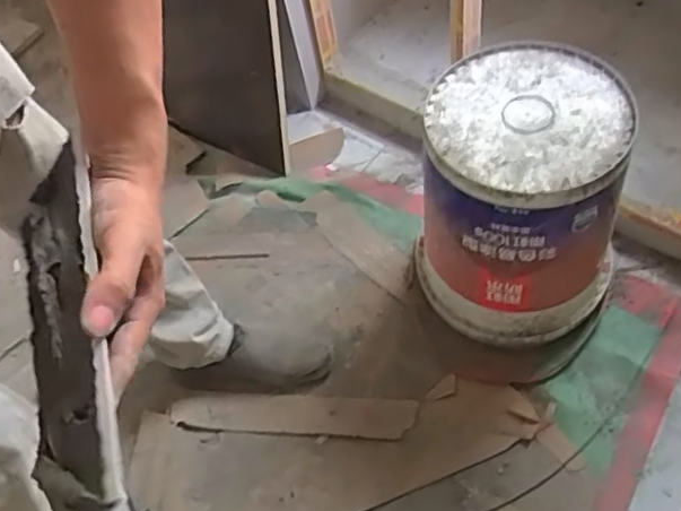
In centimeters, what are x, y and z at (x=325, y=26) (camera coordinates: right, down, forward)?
(-2.6, -44.8, 134.5)

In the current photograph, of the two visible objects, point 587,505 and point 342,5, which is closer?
point 587,505

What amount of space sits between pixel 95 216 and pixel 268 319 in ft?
2.255

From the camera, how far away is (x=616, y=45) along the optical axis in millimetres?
1386

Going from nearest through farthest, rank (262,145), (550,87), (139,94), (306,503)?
(139,94)
(550,87)
(306,503)
(262,145)

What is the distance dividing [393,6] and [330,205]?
1.626ft

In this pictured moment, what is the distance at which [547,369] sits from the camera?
3.425ft

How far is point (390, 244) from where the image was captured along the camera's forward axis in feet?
3.991

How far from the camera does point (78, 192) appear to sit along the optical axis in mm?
506

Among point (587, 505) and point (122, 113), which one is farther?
point (587, 505)

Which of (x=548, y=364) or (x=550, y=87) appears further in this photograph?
(x=548, y=364)

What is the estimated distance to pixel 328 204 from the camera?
128.8 centimetres

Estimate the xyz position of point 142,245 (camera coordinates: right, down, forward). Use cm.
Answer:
(-13.5, -0.6, 47.3)

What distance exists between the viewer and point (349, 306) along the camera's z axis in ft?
3.823

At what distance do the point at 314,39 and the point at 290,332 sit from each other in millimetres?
592

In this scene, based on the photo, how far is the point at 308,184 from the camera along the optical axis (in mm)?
1326

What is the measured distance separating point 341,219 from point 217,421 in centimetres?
43.0

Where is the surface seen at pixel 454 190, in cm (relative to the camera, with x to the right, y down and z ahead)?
(14.8, -8.3, 85.9)

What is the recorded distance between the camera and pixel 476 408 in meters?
1.012

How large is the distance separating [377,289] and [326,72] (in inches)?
20.24

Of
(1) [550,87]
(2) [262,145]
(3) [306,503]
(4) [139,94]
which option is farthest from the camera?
(2) [262,145]

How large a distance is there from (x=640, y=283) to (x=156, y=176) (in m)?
0.896

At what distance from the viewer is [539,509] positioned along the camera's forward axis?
0.934 meters
